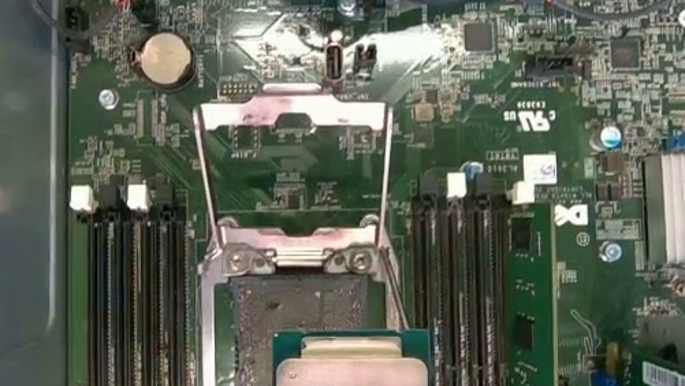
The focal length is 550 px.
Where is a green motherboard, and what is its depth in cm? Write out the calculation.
Pixel: (510, 93)
Opposite edges: (68, 229), (645, 227)
Size in pixels = sqrt((645 - 68)**2 + (229 - 227)**2) = 577 px
Actual size ~ 22.4 cm
Distance = focal length * actual size / size in pixels = 550 * 22.4 / 577 = 21.4 cm
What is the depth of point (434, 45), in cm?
21.4
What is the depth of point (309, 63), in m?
0.214
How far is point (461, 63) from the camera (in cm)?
21.4
